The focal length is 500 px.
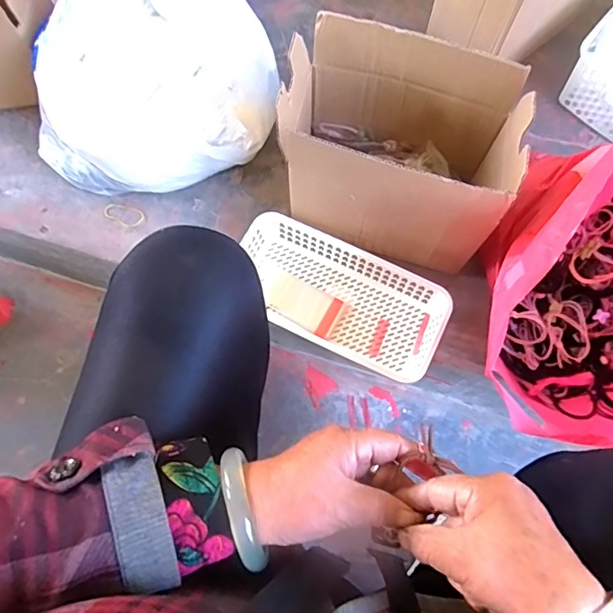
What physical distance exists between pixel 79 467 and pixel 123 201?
477 millimetres

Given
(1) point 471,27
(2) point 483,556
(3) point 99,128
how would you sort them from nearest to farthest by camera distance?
(2) point 483,556 < (3) point 99,128 < (1) point 471,27

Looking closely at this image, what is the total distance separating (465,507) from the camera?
28.9 centimetres

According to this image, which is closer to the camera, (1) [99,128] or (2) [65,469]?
(2) [65,469]

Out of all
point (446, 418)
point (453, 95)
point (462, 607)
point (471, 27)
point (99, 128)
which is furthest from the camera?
point (446, 418)

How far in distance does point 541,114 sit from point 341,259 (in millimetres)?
401

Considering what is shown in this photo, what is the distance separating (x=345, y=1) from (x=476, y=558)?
0.822 meters

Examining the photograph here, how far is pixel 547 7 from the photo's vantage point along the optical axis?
2.117 ft

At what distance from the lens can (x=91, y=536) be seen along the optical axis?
0.906 feet

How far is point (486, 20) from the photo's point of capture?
0.673 m

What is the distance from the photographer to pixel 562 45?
0.762 m

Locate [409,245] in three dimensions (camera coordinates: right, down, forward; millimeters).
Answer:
(125, -75, 616)

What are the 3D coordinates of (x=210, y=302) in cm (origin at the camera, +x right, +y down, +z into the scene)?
(-7.2, -0.3, 37.9)

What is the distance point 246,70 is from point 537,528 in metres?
0.626

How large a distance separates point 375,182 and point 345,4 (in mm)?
464

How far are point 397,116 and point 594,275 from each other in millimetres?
290

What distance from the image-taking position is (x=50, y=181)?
70.7 centimetres

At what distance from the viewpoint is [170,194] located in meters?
0.699

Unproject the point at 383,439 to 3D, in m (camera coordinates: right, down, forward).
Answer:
(0.050, 0.087, 0.329)

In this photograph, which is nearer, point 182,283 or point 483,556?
point 483,556

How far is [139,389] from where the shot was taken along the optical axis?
0.364 m

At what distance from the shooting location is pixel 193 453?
328mm

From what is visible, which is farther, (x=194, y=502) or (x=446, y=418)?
(x=446, y=418)
